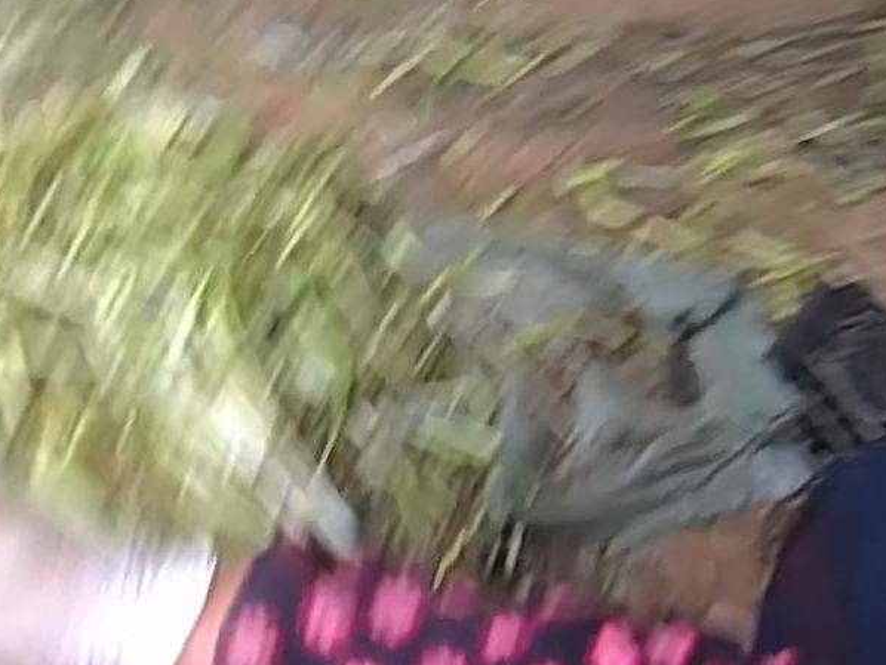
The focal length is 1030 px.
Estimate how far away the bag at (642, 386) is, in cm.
100.0
